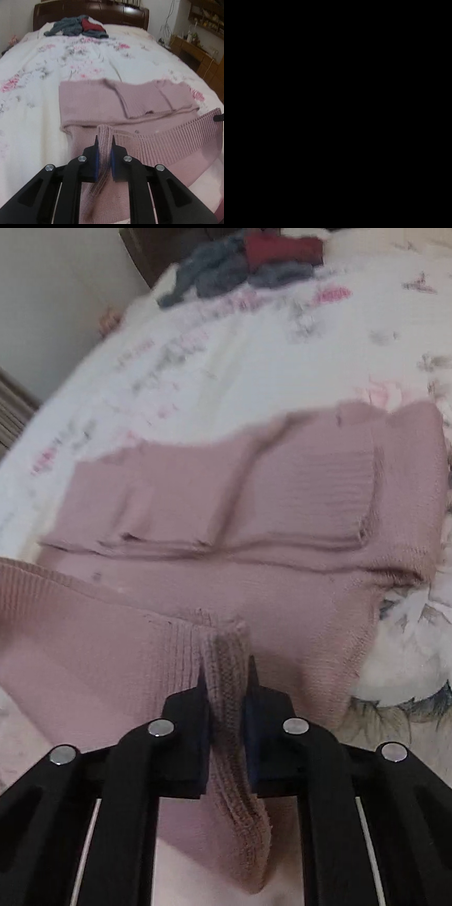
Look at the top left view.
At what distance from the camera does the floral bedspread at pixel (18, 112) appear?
19.3 cm.

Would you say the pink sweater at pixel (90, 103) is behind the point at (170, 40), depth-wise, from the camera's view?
No.

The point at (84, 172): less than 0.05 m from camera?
No.

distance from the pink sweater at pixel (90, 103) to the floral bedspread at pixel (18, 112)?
20.3 cm.

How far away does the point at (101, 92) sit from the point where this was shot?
30.9 cm.

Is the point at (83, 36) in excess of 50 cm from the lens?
Yes.

